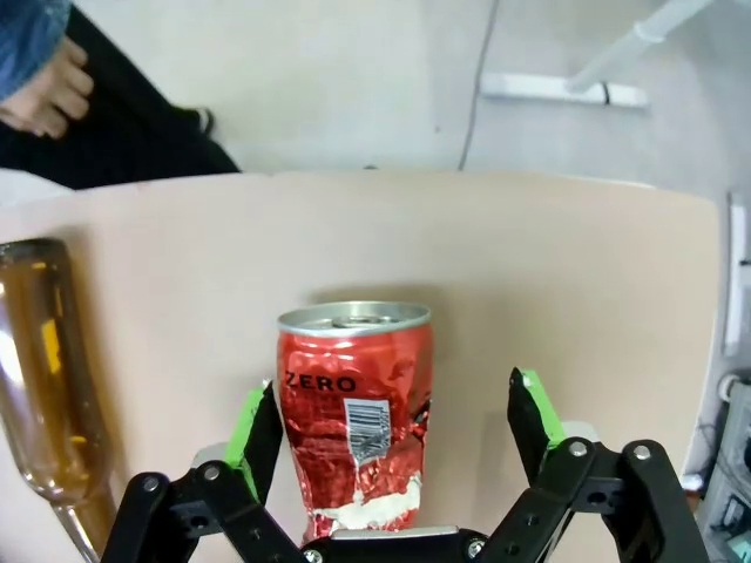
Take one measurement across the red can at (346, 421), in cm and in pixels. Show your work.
Physical size ≈ 4.7 cm
Edge pixels: (284, 421), (427, 421)
Apparent size = 427 - 284 = 143 px
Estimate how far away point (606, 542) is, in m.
0.17
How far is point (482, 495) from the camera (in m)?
0.16
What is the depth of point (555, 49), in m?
1.05
